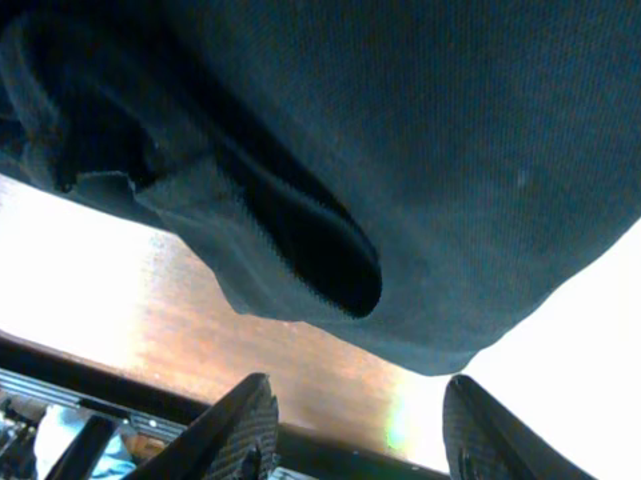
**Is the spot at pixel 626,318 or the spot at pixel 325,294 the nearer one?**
The spot at pixel 325,294 is the nearer one.

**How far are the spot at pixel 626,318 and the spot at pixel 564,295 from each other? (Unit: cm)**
Approximately 3.0 cm.

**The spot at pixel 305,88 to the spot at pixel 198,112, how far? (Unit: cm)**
I get 2.6 cm.

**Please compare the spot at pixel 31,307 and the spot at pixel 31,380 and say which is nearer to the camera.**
The spot at pixel 31,307 is in front.

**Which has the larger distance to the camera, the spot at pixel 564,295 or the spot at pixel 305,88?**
The spot at pixel 564,295, it's more distant.

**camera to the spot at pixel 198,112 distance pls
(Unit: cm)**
It's 10.0 cm away.

